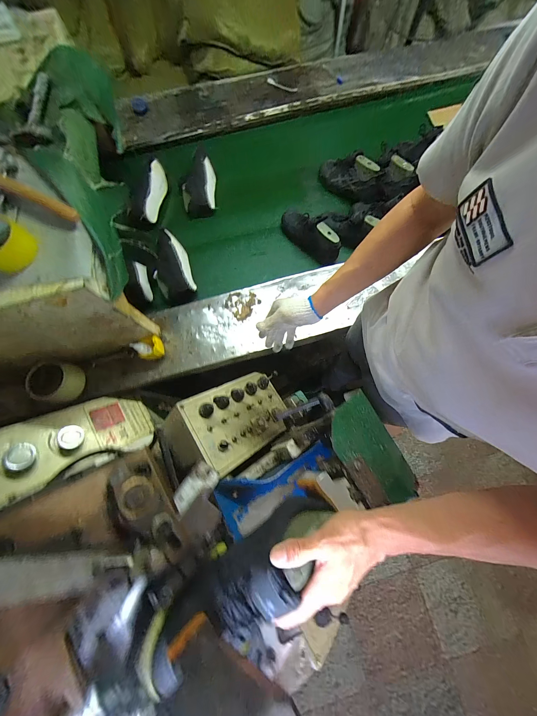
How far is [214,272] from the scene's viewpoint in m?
0.934

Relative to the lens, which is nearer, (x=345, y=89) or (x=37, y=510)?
(x=37, y=510)

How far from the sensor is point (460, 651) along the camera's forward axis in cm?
117.4

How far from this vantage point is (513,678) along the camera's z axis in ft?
3.852

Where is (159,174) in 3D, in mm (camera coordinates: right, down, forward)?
(-420, -705, 945)

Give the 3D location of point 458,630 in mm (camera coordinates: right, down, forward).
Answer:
(908, 1299, 1171)

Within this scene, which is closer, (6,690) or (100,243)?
(6,690)

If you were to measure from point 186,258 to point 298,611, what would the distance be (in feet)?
3.138

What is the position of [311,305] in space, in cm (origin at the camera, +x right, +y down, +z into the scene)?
(9.0, -10.9, 51.2)

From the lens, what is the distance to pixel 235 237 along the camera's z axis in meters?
0.951

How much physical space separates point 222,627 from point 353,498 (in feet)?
0.740

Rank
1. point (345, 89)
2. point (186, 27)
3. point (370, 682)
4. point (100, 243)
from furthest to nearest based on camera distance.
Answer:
point (186, 27), point (370, 682), point (345, 89), point (100, 243)

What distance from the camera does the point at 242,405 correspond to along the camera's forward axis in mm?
764

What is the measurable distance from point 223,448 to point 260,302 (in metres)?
0.480

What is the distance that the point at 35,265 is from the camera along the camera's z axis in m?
0.485

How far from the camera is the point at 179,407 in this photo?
0.650 meters

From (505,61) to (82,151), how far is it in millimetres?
798

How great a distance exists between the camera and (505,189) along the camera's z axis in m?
0.185

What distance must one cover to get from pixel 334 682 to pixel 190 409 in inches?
59.71

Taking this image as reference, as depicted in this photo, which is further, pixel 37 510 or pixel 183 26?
pixel 183 26

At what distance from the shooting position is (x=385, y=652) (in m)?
1.169

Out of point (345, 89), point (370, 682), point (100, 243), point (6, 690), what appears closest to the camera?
point (6, 690)

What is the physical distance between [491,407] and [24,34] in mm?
1348
